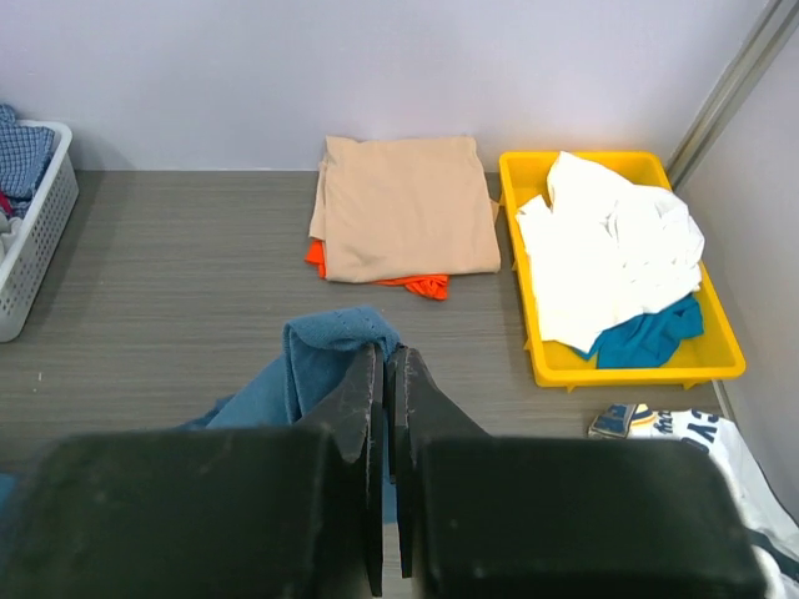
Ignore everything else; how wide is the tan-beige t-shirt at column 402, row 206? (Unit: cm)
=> 25.3
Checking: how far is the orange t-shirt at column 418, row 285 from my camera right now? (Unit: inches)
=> 26.4
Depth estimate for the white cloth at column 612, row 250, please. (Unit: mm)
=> 651
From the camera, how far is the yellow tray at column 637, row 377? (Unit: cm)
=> 55.6
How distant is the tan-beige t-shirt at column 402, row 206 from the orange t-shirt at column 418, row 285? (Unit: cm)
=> 12.5
